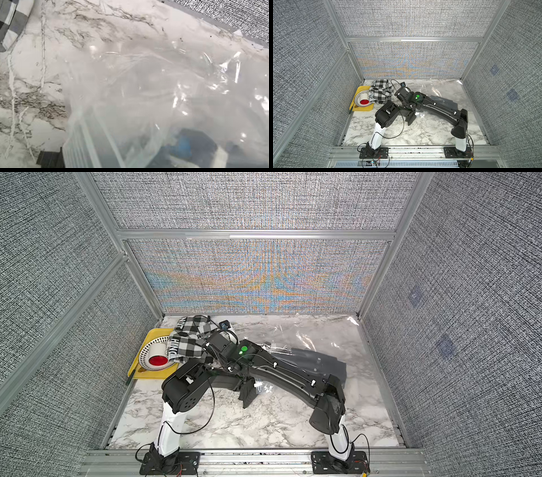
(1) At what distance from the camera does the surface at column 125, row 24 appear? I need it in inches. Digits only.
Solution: 18.4
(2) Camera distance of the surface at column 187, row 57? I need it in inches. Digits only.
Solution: 19.0
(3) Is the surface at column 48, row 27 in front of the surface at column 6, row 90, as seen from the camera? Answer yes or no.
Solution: no
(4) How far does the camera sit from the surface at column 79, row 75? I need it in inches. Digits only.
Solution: 15.0
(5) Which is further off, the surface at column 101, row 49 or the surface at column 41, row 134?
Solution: surface at column 101, row 49
